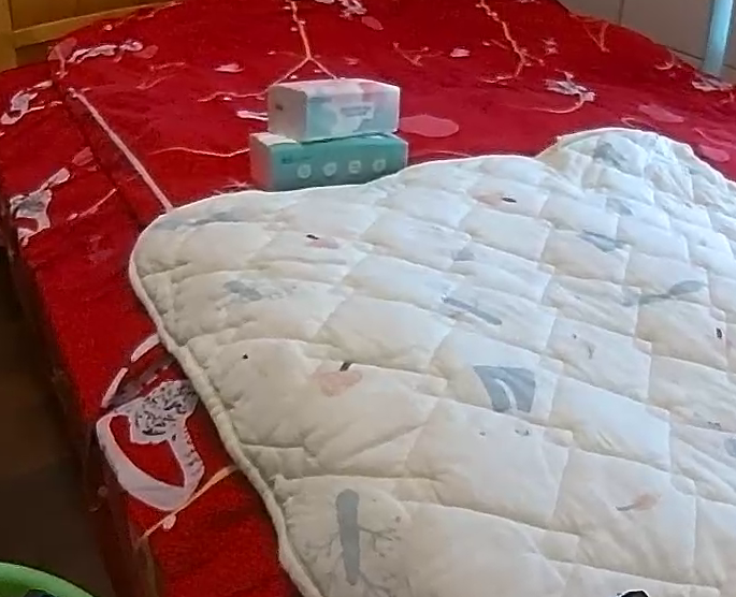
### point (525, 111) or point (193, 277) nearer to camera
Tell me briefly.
point (193, 277)

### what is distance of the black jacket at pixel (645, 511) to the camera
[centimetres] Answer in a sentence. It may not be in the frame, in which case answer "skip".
skip

